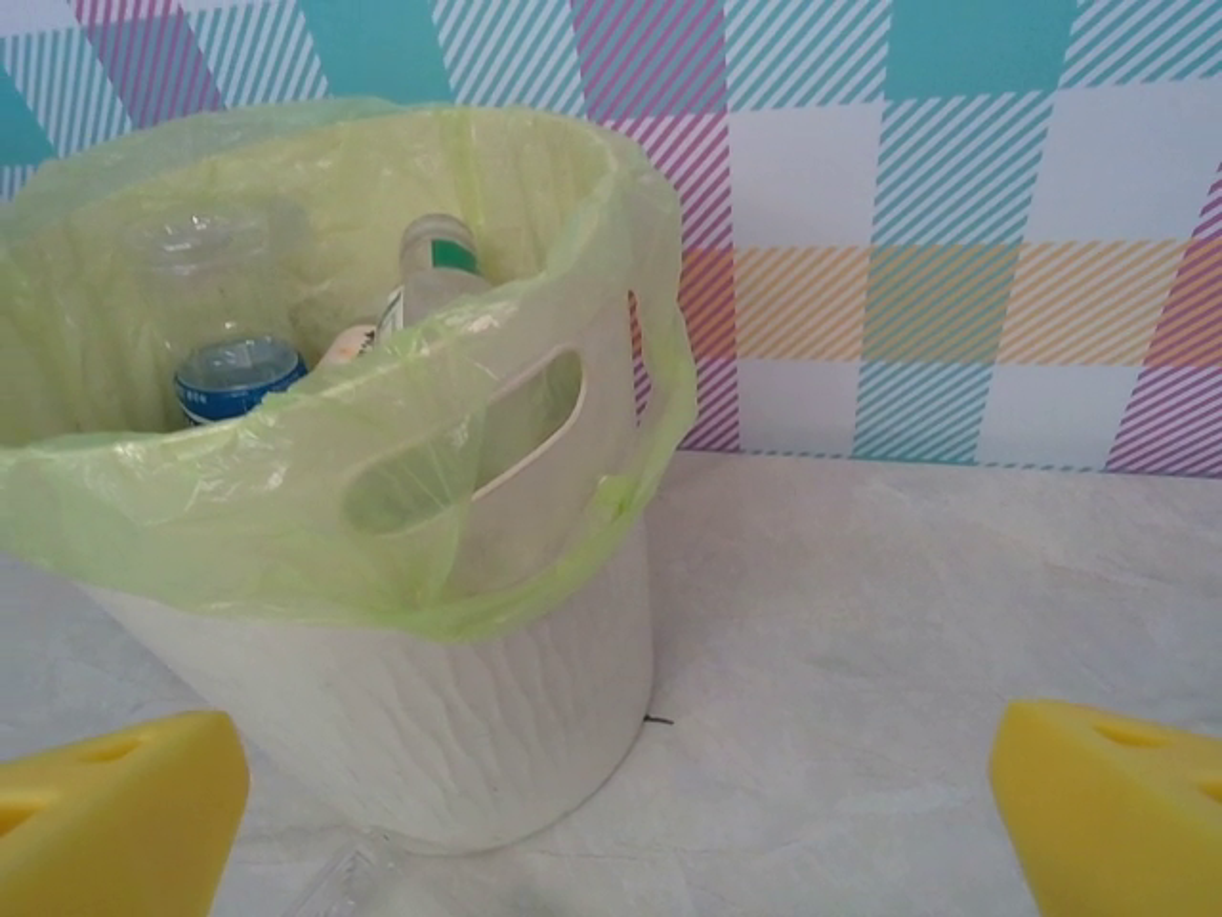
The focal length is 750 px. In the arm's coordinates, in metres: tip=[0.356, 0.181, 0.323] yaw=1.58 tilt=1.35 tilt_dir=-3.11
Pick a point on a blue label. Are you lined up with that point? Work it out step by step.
Blue label: at (205, 405)
Where the gripper would land, going straight down: below the picture
Gap right in the picture ≈ -0.202 m
Gap up in the picture ≈ 0.238 m
Picture right, in the arm's axes = (cos(yaw), sin(yaw)) = (cos(1.58), sin(1.58)) = (-0.009, 1.000)
Picture up, in the arm's axes = (-sin(yaw), cos(yaw)) = (-1.000, -0.009)
Move = gap right × picture right + gap up × picture up = -0.202 × (-0.009, 1.000) + 0.238 × (-1.000, -0.009) = (-0.236, -0.204) m
Target = tip + move = (0.356, 0.181) + (-0.236, -0.204) = (0.120, -0.023) m
Length of the move = √((-0.236)² + (-0.204)²) = 0.312 m
Lined up (within 0.02 m)? 0.312 ≥ 0.02, so no
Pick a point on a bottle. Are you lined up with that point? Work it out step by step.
Bottle: at (214, 277)
Where the gripper would land, going straight down: below the picture
Gap right in the picture ≈ -0.209 m
Gap up in the picture ≈ 0.306 m
Picture right, in the arm's axes = (cos(yaw), sin(yaw)) = (cos(1.58), sin(1.58)) = (-0.009, 1.000)
Picture up, in the arm's axes = (-sin(yaw), cos(yaw)) = (-1.000, -0.009)
Move = gap right × picture right + gap up × picture up = -0.209 × (-0.009, 1.000) + 0.306 × (-1.000, -0.009) = (-0.304, -0.212) m
Target = tip + move = (0.356, 0.181) + (-0.304, -0.212) = (0.052, -0.031) m
Length of the move = √((-0.304)² + (-0.212)²) = 0.371 m
Lined up (within 0.02 m)? 0.371 ≥ 0.02, so no
